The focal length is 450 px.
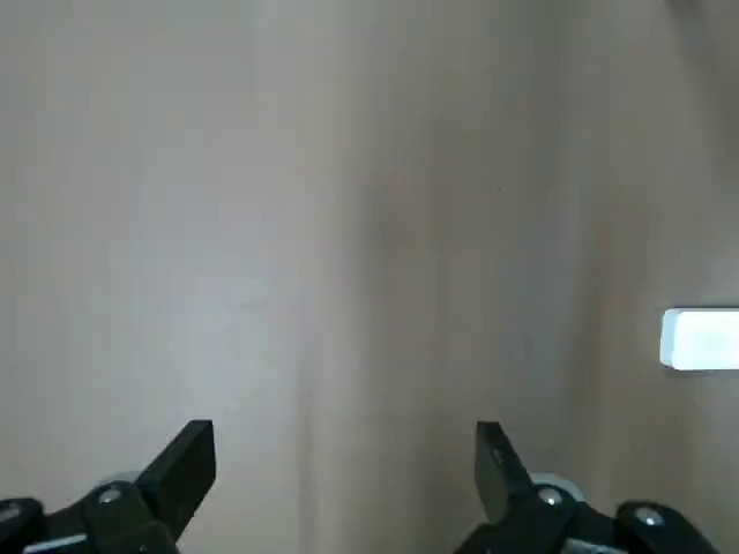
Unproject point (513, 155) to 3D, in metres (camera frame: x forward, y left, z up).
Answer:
(0.603, -0.191, 0.173)

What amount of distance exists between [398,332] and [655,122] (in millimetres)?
465

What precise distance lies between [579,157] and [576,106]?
6.8 cm

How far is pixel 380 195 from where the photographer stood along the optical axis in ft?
1.925

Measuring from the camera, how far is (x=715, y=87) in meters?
0.628

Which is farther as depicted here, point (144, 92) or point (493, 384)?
point (493, 384)

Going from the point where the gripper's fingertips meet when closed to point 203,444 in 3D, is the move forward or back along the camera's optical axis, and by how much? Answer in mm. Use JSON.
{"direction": "back", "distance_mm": 22}

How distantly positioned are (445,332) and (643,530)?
53.9 cm

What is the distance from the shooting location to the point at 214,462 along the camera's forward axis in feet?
0.464

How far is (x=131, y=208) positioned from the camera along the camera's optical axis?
1.800 ft

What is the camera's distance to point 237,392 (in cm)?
59.4

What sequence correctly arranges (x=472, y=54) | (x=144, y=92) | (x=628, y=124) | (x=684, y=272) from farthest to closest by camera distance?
(x=684, y=272) > (x=628, y=124) > (x=472, y=54) > (x=144, y=92)

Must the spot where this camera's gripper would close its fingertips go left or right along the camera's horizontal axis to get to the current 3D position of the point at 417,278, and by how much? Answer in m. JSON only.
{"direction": "right", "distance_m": 0.070}

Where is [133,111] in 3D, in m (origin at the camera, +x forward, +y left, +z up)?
(0.536, 0.287, 0.208)

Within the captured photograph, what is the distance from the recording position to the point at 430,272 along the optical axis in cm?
60.8

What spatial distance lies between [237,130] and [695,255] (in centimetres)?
67.1

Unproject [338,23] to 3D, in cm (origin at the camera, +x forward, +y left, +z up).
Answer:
(55.5, 4.1, 32.4)

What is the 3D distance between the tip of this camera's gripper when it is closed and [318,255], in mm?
443

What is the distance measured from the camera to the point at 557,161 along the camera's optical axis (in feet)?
2.007

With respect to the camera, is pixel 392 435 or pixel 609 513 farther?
pixel 609 513

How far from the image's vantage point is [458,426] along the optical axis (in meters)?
0.641

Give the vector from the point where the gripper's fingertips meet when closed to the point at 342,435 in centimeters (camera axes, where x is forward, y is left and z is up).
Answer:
(46.4, 3.2, -16.1)

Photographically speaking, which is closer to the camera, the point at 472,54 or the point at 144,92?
the point at 144,92

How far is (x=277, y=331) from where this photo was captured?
0.591 m

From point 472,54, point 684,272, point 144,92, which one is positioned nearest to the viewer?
point 144,92

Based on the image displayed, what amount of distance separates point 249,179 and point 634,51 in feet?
1.796

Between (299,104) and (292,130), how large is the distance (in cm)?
3.4
